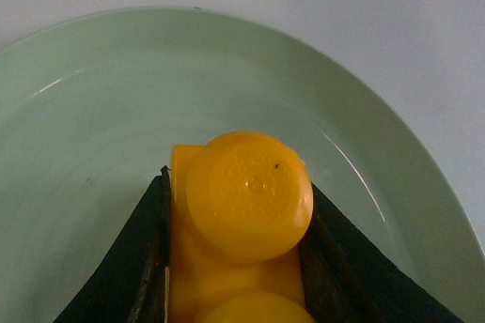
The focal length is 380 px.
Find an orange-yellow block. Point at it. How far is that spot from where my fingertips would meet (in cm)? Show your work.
Where the fingertips would meet: at (225, 191), depth ≈ 10.0 cm
Orange-yellow block: at (242, 187), depth ≈ 7.2 cm
Forward = object depth - fingertip depth = 7.2 - 10.0 = -2.8 cm
Right of the fingertips ≈ 0.1 cm
Down from the fingertips ≈ -0.7 cm
Straight-line distance = sqrt(forward^2 + right^2 + down^2) = sqrt((-2.8)^2 + 0.1^2 + (-0.7)^2) = 2.9 cm
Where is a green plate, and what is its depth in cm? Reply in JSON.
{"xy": [16, 177], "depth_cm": 12.2}
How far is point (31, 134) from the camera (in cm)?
12.8
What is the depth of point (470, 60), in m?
0.182
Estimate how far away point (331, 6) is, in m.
0.184
